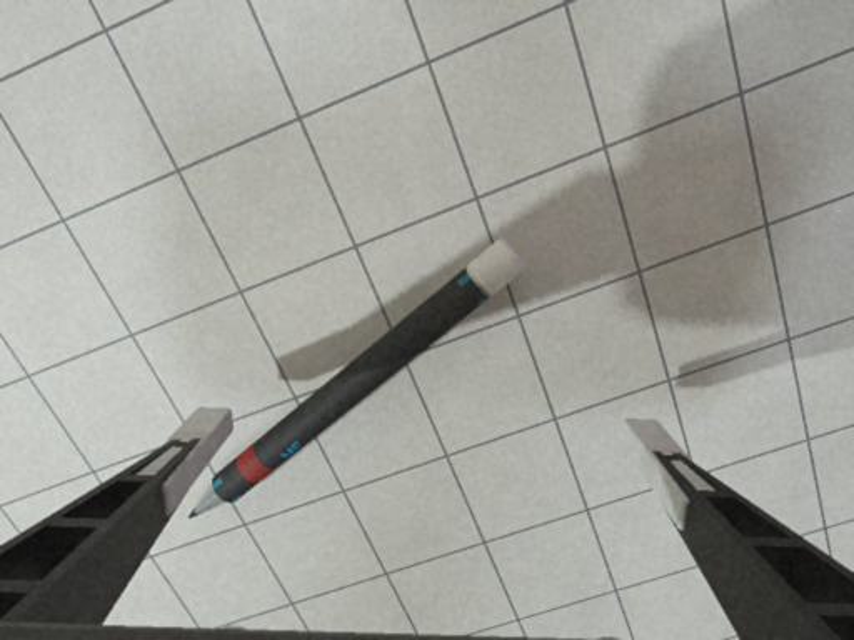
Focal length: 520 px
Does reaching the pen mean moving the hand left or right?
Options: right | left
left
Does reaching the surface at (x=796, y=25) mean moving the hand left or right?
Options: left | right
right
Does reaching the surface at (x=314, y=570) mean moving the hand left or right?
Options: left | right
left
Does reaching the surface at (x=42, y=79) mean moving the hand left or right?
Options: right | left
left
